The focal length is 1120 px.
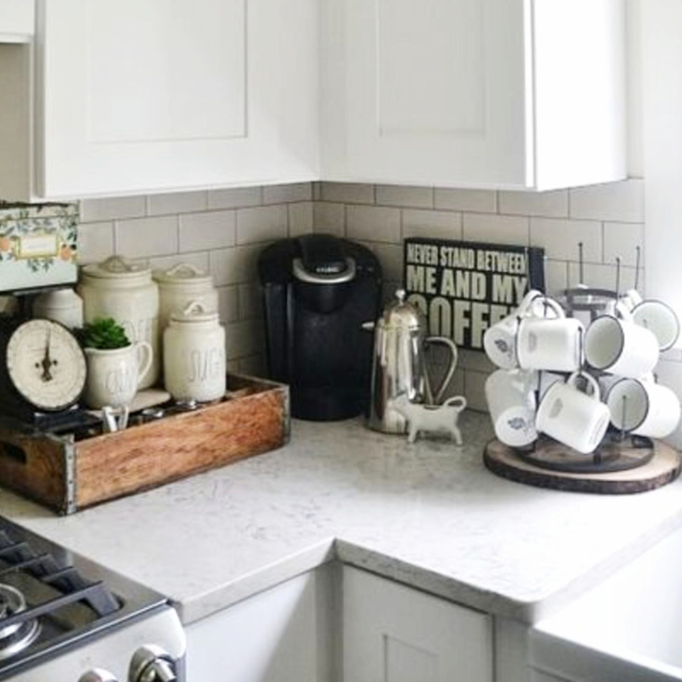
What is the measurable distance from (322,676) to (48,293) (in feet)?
2.59

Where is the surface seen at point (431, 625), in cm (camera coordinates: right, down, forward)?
(12, 39, 155)

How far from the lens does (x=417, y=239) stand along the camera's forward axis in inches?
89.4

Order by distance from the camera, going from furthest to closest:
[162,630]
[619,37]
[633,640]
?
1. [619,37]
2. [633,640]
3. [162,630]

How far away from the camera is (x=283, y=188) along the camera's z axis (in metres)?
2.38

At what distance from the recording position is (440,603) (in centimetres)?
153

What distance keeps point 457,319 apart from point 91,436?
0.78 metres

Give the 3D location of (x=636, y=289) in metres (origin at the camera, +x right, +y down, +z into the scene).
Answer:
(0.53, -0.09, 2.03)

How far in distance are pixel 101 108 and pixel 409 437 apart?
0.82 m

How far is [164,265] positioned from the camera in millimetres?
2172

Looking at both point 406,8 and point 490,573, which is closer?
point 490,573

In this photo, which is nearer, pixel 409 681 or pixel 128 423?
pixel 409 681

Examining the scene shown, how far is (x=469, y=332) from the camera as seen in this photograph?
87.2 inches

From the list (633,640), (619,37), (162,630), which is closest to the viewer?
(162,630)

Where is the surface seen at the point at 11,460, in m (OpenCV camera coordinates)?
(-0.54, 0.19, 1.82)

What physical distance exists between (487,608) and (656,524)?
0.36 m

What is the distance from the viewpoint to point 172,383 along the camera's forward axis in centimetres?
201

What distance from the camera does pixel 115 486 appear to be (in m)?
1.78

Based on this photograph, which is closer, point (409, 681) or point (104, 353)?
point (409, 681)

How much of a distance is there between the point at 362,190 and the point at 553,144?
64cm

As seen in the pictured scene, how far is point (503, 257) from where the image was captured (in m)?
2.15

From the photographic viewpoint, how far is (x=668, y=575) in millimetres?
1741

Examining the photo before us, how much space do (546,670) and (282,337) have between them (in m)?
0.97
